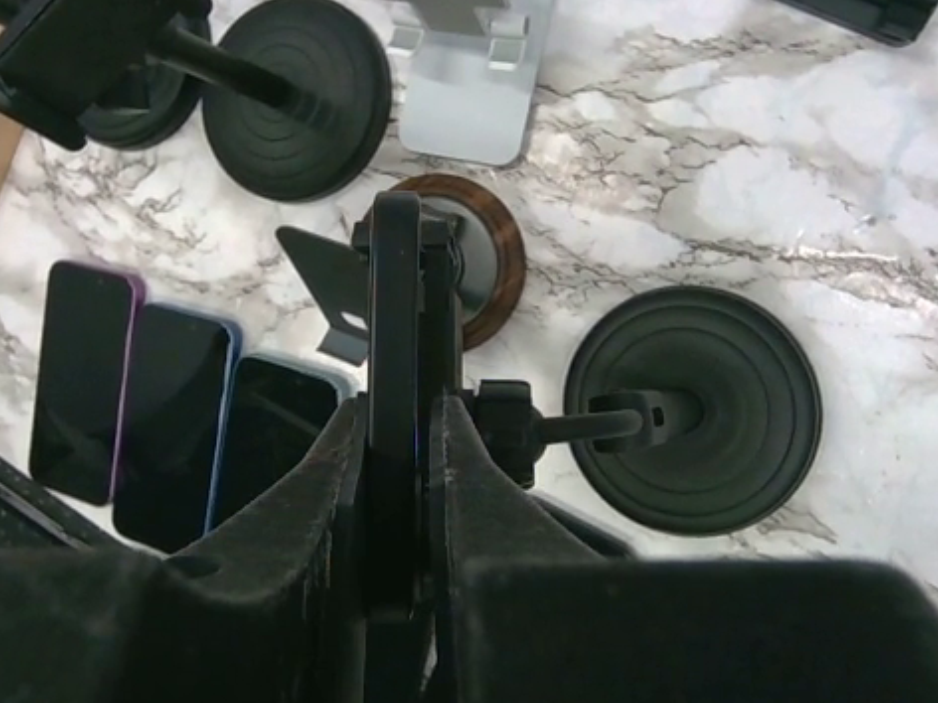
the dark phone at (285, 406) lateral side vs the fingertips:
left
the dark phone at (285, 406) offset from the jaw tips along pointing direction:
0.155 metres
